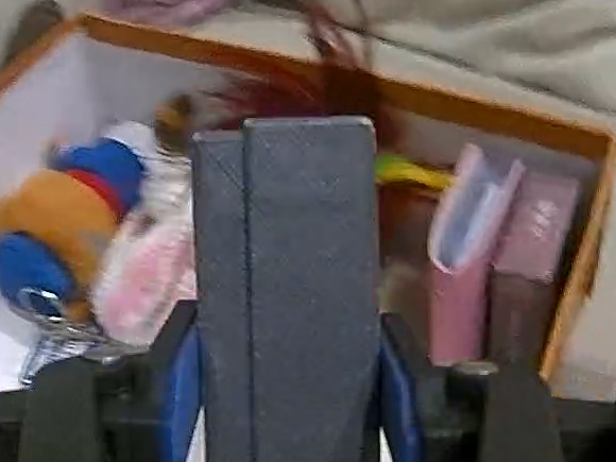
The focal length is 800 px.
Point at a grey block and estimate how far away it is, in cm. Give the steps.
Position in the image: (309, 168)
Edges: (250, 315), (377, 312)
Apparent size = √((377 - 250)² + (315 - 312)²) = 127 px
True size ≈ 1.9 cm
Distance = focal length · true size / apparent size = 800 · 1.9 / 127 = 12.0 cm
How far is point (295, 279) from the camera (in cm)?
12.0
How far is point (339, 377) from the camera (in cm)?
11.7
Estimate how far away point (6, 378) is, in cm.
38.3
